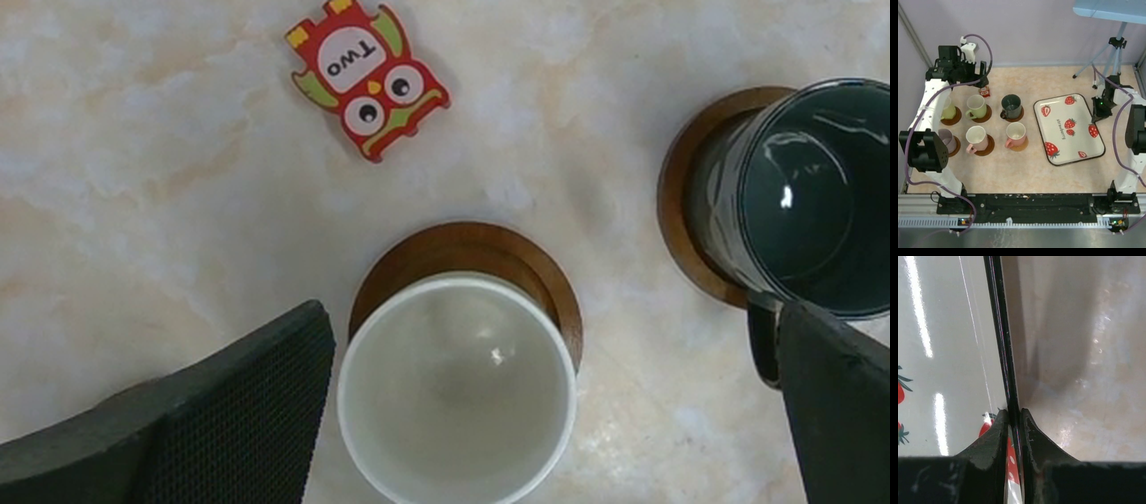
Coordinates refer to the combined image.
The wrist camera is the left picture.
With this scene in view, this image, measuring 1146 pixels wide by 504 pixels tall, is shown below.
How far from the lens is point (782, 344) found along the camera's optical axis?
0.141 metres

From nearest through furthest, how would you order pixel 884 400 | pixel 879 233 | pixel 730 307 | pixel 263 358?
pixel 884 400 → pixel 263 358 → pixel 879 233 → pixel 730 307

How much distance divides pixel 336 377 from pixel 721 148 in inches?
7.84

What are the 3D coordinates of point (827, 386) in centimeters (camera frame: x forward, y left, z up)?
(11.6, -6.1, -2.1)

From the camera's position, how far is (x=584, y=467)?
1.227 ft

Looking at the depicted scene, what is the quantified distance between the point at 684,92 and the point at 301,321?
0.282m

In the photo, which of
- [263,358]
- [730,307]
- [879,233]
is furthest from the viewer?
[730,307]

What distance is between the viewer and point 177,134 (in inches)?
14.98

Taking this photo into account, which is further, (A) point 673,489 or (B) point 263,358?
(A) point 673,489

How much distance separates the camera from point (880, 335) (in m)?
0.362

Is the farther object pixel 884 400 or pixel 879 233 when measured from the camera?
pixel 879 233

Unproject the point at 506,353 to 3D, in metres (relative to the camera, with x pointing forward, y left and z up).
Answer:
(0.364, -0.030, -0.048)

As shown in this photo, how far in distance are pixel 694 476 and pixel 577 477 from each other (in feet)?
0.192

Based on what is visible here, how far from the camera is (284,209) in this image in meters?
0.378

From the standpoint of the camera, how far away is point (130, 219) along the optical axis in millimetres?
383

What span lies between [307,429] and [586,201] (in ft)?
0.829

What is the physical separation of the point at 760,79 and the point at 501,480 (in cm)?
23.1

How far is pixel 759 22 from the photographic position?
1.184 feet

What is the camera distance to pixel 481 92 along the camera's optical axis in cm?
37.1

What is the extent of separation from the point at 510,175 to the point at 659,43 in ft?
0.323

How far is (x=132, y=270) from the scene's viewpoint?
0.384 metres

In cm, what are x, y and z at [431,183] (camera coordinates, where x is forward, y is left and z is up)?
(37.4, 0.5, 3.3)

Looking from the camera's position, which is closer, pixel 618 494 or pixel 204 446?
pixel 204 446
